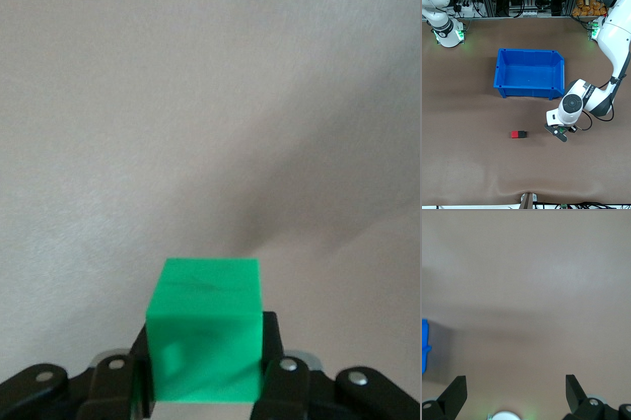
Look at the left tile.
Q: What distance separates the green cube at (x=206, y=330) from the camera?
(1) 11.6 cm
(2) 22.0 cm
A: 1
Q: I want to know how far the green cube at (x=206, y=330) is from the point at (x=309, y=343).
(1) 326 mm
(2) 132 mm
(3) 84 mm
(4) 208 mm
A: 2
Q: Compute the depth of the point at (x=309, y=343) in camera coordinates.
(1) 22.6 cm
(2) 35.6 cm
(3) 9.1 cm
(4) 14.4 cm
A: 1
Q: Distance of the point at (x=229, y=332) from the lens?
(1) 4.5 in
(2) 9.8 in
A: 1
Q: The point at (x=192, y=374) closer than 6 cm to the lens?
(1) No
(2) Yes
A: 1
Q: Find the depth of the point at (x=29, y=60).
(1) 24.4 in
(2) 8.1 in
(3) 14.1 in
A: 2
